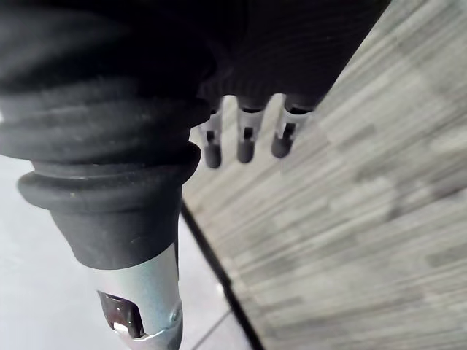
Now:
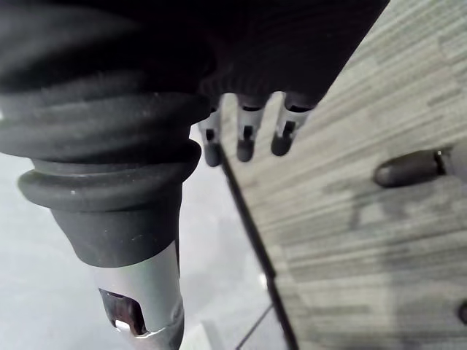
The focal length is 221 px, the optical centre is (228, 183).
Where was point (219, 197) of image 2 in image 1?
hidden
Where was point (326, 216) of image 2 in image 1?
[256, 224]
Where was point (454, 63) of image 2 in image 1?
hidden
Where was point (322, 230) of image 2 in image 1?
[256, 236]
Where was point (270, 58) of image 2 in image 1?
on the gripper
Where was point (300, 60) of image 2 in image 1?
on the gripper
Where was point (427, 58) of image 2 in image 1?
hidden
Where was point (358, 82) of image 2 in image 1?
hidden
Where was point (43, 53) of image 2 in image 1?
on the gripper
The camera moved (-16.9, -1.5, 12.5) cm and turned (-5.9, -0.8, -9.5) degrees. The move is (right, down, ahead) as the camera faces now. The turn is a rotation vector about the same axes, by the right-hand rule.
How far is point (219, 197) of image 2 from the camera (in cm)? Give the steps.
Match in image 1: hidden, so can't triangulate
Depth by eye ~ 62.7 cm
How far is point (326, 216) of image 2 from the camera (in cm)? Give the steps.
Match in image 1: (256, 224)
Lens distortion: small
With the camera's turn undone = (256, 224) rotated by (5.9, 0.8, 9.5) degrees = (254, 205)
Disparity in x = 254 - 326 = -72 px
Pixels from centre = 254 - 228 = 26 px
Depth = (focal length * move right - pixels from centre * move ahead) / disparity = (221 * (-16.9) - 26 * 12.5) / (-72) = (-3734.9 - 325) / (-72) = -4059.9 / (-72) = 56.4 cm
